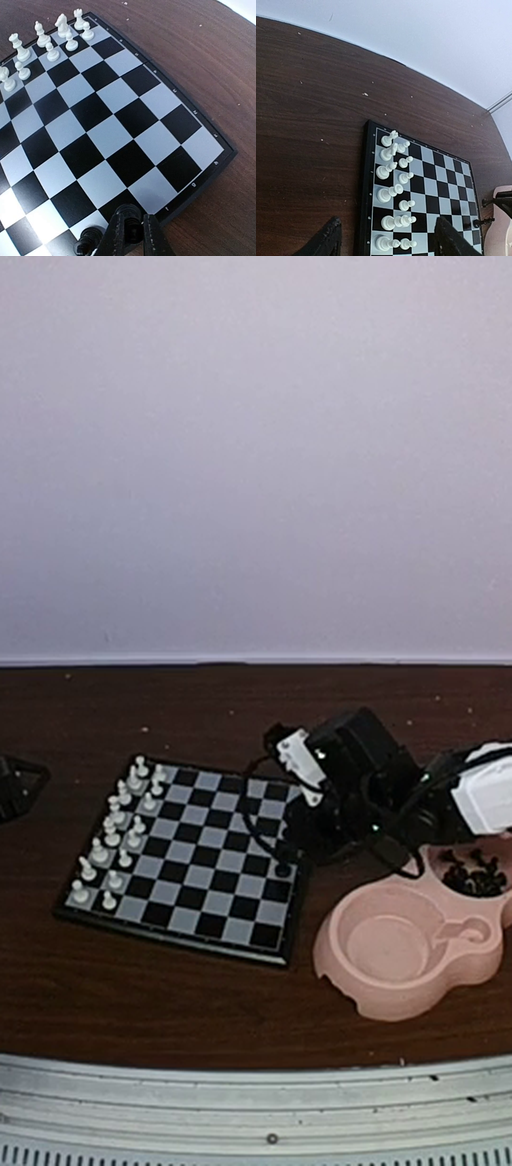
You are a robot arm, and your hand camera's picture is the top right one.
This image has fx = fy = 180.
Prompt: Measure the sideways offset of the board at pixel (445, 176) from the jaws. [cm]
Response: 11.3 cm right

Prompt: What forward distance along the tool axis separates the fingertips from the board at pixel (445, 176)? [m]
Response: 0.205 m

